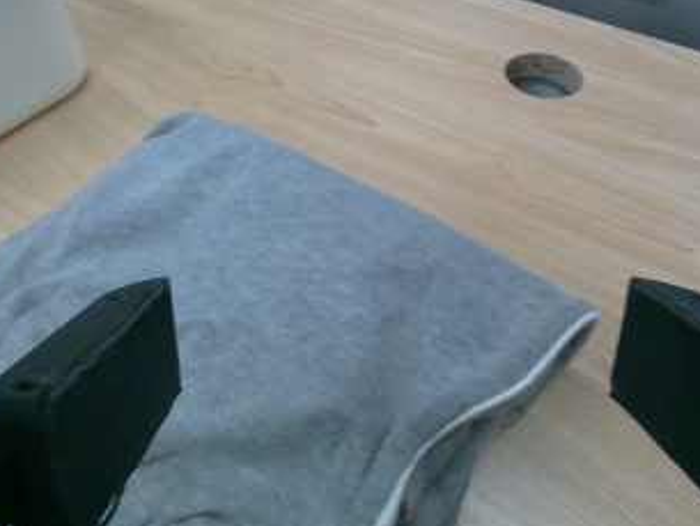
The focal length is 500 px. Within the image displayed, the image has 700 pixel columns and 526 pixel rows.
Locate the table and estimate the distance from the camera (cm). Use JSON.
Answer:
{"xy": [671, 187], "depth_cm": 26.2}

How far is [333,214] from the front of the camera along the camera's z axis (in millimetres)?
189

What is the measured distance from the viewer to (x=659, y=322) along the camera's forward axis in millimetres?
80

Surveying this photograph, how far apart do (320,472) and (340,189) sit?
108 millimetres

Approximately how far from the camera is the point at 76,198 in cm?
23.0

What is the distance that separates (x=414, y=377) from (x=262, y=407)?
0.047m

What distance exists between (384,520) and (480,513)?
0.065 m

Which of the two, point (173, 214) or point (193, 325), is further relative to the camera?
point (173, 214)

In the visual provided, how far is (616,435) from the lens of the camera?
187 millimetres

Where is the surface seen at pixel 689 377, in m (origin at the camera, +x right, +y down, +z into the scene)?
(0.051, 0.017, 0.074)

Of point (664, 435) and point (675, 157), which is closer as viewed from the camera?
point (664, 435)

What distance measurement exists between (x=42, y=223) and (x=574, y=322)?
0.758 ft

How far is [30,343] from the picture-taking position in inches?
6.46

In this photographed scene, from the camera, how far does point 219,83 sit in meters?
0.320

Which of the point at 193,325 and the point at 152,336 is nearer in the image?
the point at 152,336

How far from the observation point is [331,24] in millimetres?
360

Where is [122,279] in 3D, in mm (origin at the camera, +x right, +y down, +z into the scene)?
(-89, 6, 195)

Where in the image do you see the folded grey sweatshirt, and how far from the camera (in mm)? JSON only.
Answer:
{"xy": [301, 302], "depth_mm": 167}

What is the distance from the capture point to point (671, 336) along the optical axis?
7.7cm
